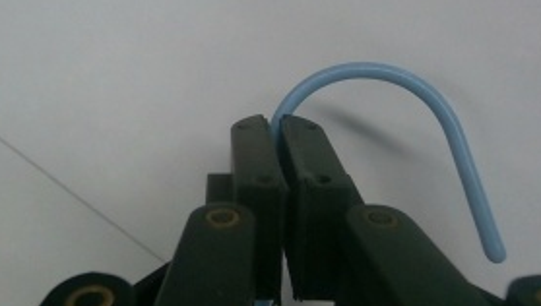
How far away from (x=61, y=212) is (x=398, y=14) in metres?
0.13

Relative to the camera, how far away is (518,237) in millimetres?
126

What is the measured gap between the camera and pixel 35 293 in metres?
0.12

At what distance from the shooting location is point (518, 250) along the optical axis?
125 mm

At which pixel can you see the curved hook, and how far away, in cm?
(454,140), 12.7 cm

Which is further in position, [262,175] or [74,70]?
[74,70]

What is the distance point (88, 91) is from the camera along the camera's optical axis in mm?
137

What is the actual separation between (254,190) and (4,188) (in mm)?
102

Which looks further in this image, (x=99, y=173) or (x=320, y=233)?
(x=99, y=173)

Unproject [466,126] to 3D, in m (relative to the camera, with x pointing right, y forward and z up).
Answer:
(0.059, 0.133, 0.008)

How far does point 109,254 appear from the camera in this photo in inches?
4.98

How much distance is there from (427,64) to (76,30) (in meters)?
0.12

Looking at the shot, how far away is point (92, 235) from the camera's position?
0.13 meters

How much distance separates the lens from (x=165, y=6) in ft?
0.47

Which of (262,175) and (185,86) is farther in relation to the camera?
(185,86)

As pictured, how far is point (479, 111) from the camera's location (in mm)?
134

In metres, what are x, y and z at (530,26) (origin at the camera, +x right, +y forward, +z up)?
(0.082, 0.139, 0.041)

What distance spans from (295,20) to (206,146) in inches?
2.05
